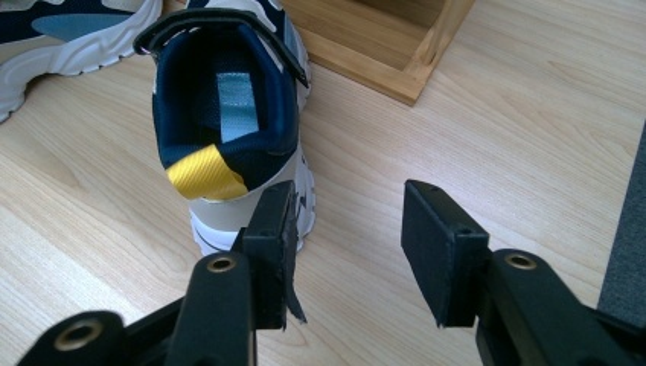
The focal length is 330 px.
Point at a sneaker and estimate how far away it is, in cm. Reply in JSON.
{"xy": [224, 48], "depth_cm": 21.2}
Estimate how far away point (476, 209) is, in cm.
22.8
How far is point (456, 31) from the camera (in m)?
0.29
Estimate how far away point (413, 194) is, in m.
0.09
